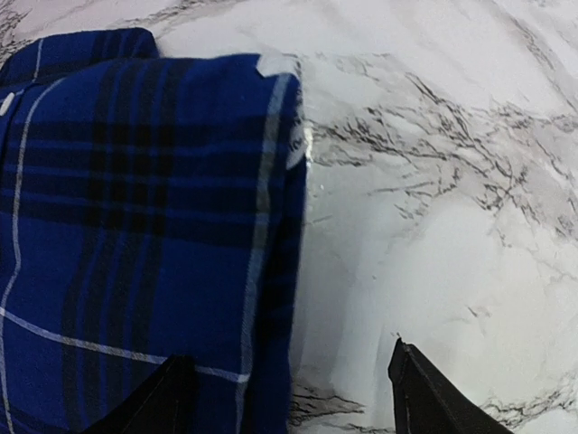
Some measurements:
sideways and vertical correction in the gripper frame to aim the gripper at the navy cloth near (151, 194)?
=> left 1.8 in, up 2.0 in
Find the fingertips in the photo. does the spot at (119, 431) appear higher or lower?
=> lower
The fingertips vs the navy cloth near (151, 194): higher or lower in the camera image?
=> lower
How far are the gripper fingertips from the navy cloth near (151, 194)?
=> 2.9 in
